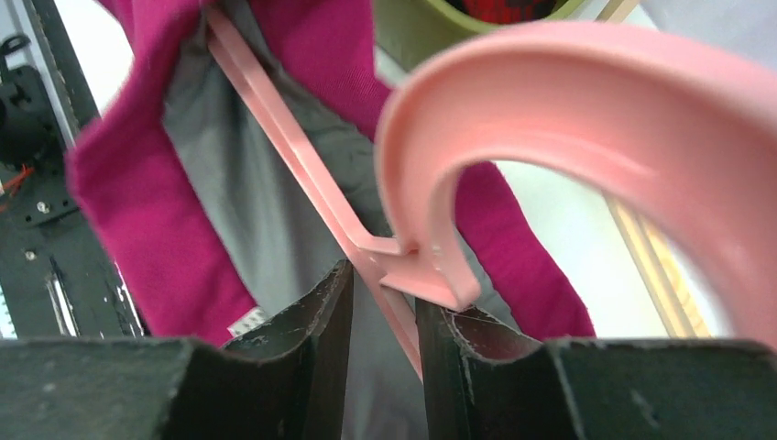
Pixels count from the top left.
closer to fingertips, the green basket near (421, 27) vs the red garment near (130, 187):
red garment
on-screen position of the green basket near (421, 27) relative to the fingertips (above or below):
above
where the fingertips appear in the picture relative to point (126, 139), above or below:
below
